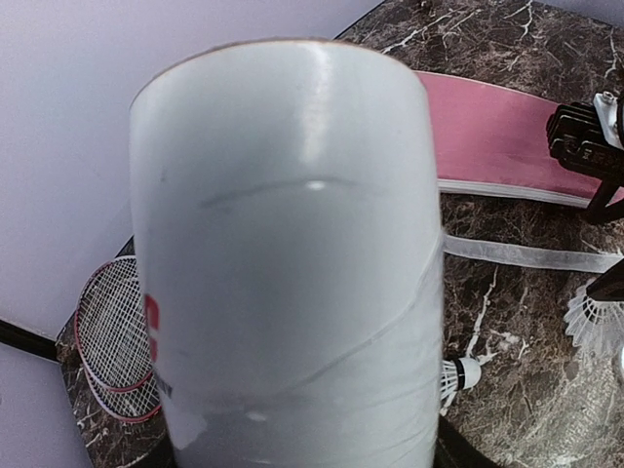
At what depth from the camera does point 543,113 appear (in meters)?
0.323

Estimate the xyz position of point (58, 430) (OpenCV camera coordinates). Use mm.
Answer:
(-400, 319, 378)

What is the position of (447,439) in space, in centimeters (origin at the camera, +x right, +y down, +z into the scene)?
(3.3, 4.7, 6.2)

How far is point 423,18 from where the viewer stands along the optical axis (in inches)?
20.41

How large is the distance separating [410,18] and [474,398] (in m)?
0.637

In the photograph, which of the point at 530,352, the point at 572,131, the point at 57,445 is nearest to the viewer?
the point at 572,131

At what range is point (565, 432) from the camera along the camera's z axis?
0.594 feet

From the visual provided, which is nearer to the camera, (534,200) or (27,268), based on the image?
(534,200)

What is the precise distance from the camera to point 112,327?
1.429 feet

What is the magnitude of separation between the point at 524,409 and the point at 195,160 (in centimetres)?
29.8

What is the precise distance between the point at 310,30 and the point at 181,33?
263mm

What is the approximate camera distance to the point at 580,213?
0.849ft

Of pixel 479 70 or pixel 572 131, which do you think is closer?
pixel 572 131

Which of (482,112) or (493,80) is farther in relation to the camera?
(493,80)

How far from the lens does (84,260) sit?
510mm

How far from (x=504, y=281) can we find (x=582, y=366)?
0.110 meters

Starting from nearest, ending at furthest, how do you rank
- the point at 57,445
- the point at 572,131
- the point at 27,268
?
the point at 572,131 < the point at 57,445 < the point at 27,268

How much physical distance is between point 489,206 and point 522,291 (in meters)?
0.095

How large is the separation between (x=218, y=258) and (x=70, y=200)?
1.771ft

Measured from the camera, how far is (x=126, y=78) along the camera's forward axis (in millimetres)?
419

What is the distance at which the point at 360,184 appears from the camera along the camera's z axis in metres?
0.051

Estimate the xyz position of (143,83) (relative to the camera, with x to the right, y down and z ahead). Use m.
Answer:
(-0.247, -0.235, 0.441)

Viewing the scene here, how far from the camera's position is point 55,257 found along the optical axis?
1.533 ft
